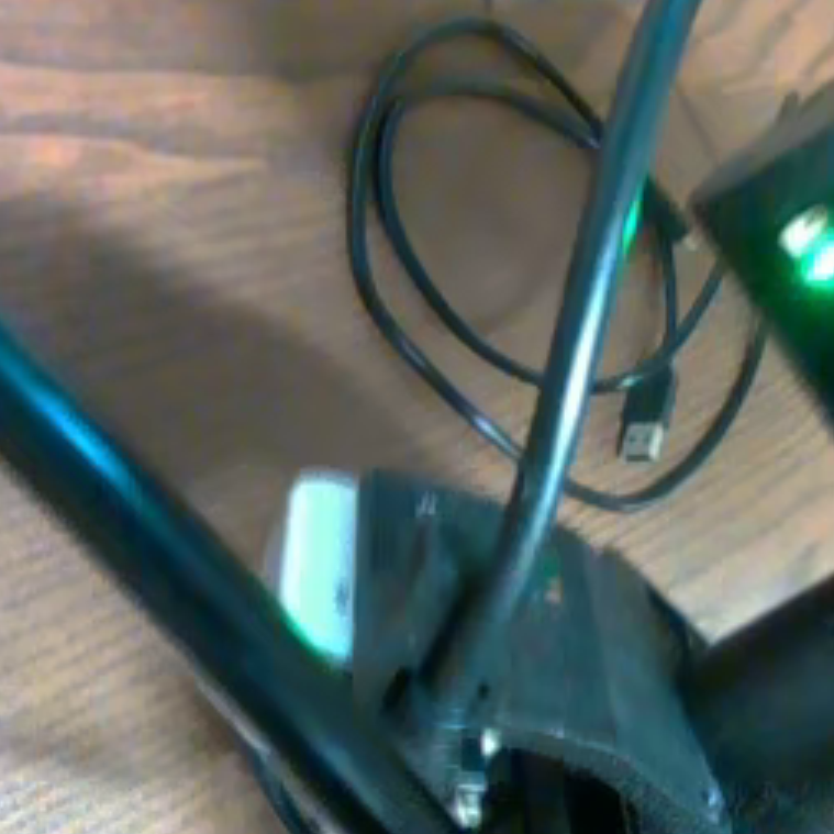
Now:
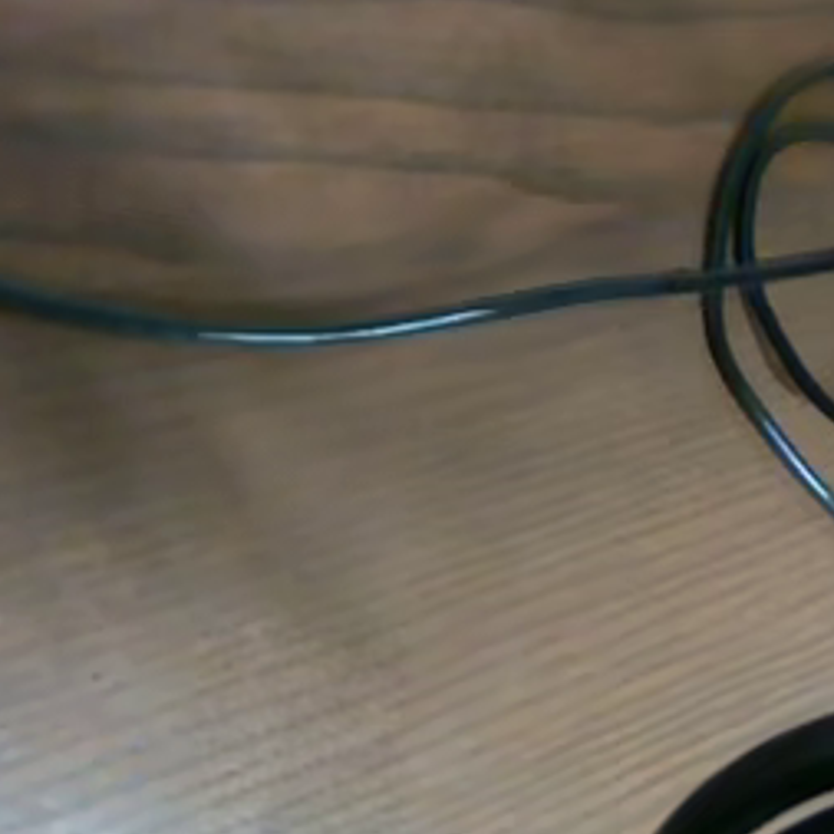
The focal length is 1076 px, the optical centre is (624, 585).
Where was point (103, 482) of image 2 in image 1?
out of view
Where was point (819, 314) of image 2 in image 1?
[465, 258]
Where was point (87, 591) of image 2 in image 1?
out of view
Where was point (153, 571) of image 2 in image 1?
out of view
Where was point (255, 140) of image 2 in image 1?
out of view
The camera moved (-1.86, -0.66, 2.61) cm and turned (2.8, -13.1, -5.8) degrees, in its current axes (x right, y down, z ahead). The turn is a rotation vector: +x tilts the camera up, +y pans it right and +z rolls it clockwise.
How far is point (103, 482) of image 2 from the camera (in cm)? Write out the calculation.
Match in image 1: out of view, so can't triangulate
Estimated depth ≈ 19.4 cm
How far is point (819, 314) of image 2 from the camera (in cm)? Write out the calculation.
Match in image 1: (465, 258)
Lens distortion: small
Corrected for the turn = (465, 258) rotated by (-2.8, 13.1, 5.8) degrees = (743, 314)
Parallax in x = 743 − 819 = -76 px
Pixels from centre = 743 − 624 = 119 px
Depth = (focal length × move right − pixels from centre × move ahead) / parallax = (1076 × (-1.86) − 119 × 2.61) / (-76) = (-2001.36 − 310.59) / (-76) = -2311.95 / (-76) = 30.4 cm
